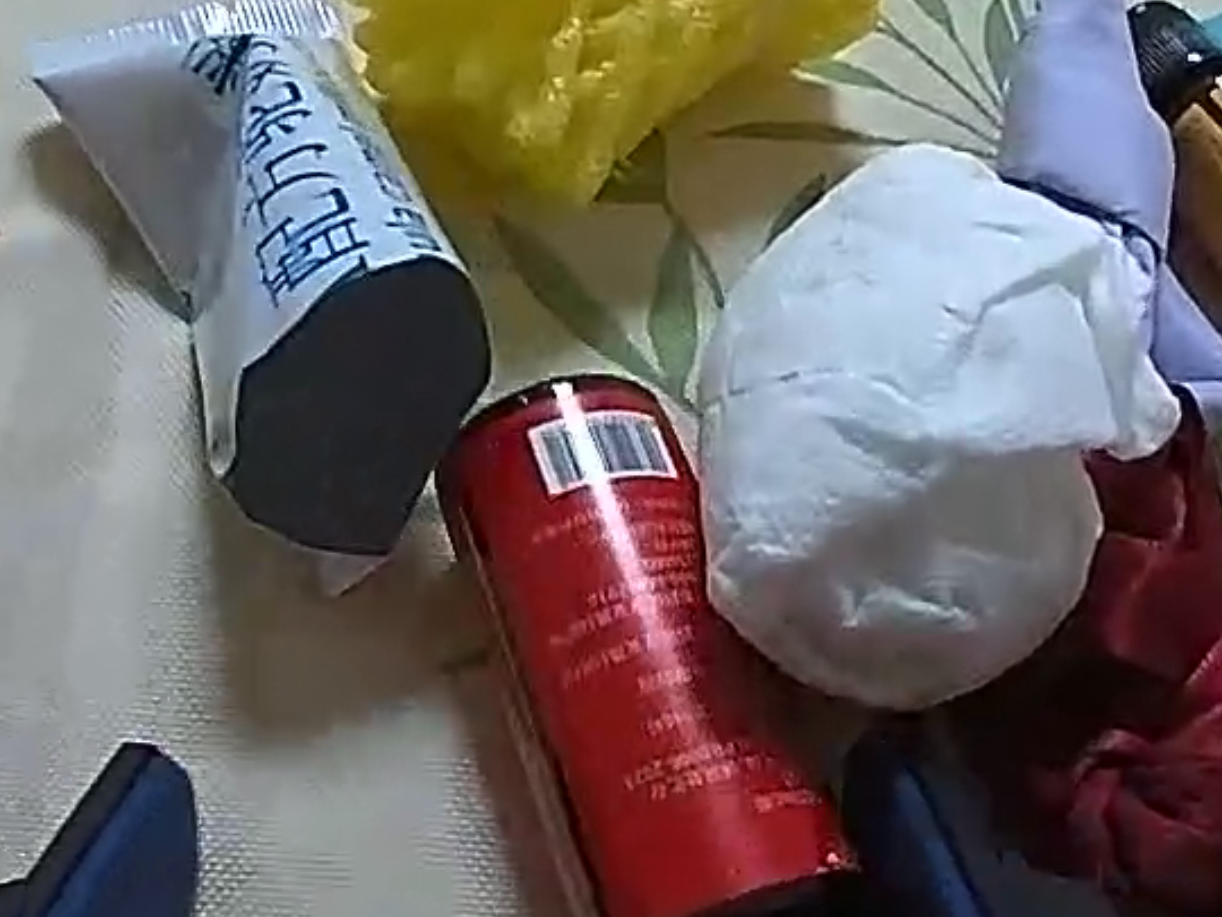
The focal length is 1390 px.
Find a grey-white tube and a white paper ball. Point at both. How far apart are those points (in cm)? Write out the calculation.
Grey-white tube: at (272, 256), depth ~ 12.7 cm
White paper ball: at (890, 433), depth ~ 10.0 cm
Offset across the image ~ 5.3 cm
Depth offset = 12.7 - 10.0 = 2.7 cm
Total distance = sqrt(offset across the image**2 + depth offset**2) = sqrt(5.3**2 + 2.7**2) = 5.9 cm
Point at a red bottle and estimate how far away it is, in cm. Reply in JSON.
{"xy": [641, 682], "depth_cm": 10.9}
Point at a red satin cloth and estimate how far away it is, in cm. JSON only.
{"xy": [1195, 795], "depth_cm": 10.5}
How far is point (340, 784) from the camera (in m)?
0.126
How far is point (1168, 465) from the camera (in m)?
0.123
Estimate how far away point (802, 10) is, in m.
0.163
